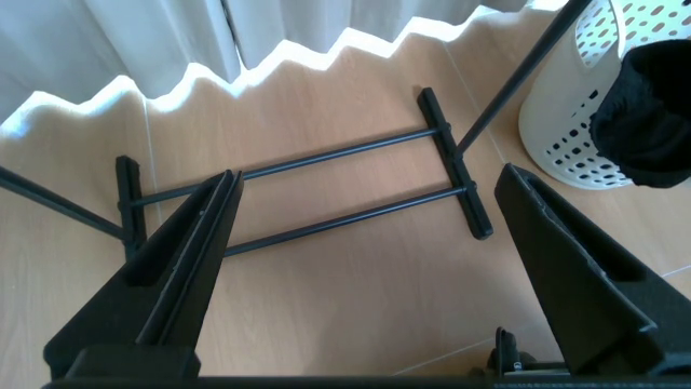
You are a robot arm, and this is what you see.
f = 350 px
What's the distance from my viewpoint to pixel (254, 133)?
1) 157.8cm
2) 87.2cm
2
What depth does the camera see pixel (336, 49) at?
1) 445.4cm
2) 97.2cm
3) 208.1cm
2
Checking: how far is pixel (335, 50) from my camera right now?
1) 97.1cm
2) 198.0cm
1
What's the length of the vector from pixel (559, 31) to pixel (254, 133)?
1) 65.5cm
2) 109.7cm
1
